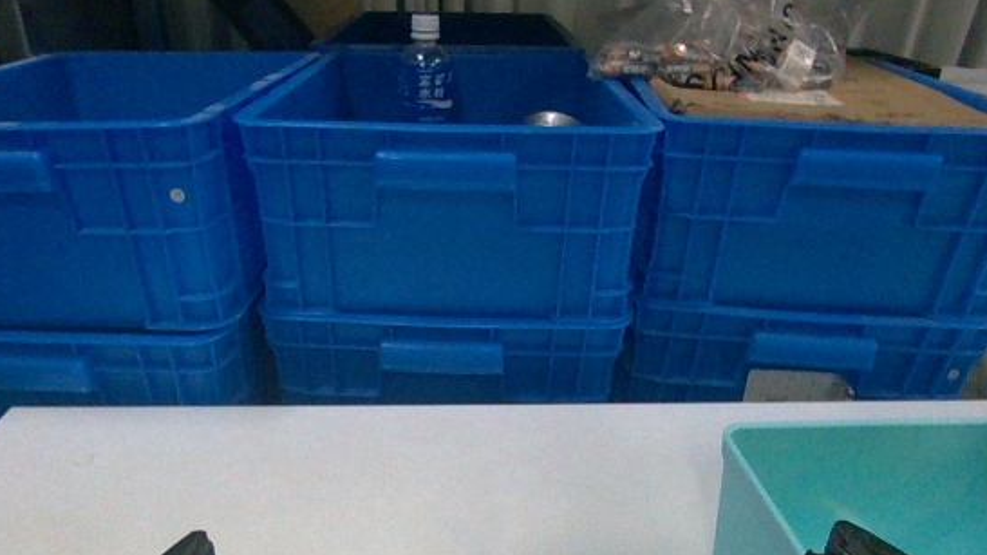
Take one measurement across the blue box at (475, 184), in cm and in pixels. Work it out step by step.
True size ≈ 28.9 cm
Endpoints: (257, 184), (640, 184)
Apparent size = 640 - 257 = 383 px
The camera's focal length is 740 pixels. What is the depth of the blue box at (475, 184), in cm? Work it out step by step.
Depth = focal length · true size / apparent size = 740 · 28.9 / 383 = 55.8 cm
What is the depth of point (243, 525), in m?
0.47
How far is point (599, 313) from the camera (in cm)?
60.6
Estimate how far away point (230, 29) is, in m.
1.32
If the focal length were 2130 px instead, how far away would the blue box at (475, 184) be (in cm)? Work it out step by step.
Depth = focal length · true size / apparent size = 2130 · 28.9 / 383 = 160.7 cm
